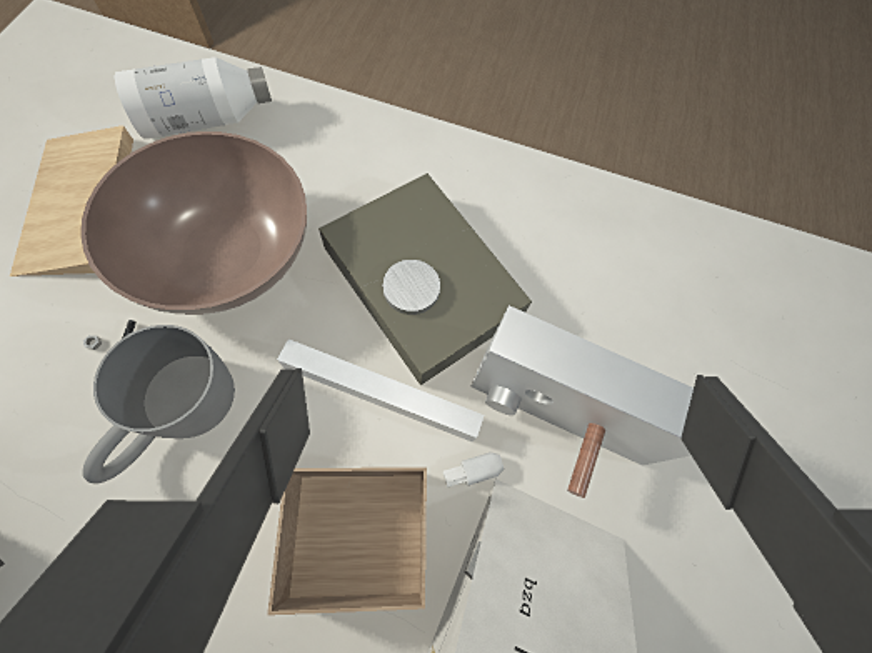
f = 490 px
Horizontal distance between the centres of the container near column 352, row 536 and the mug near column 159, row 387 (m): 0.163 m
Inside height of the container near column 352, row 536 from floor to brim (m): 0.048 m
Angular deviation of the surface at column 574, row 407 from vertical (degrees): 0 deg
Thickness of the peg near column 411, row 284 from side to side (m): 0.044 m
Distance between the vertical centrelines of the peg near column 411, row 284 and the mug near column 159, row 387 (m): 0.181 m
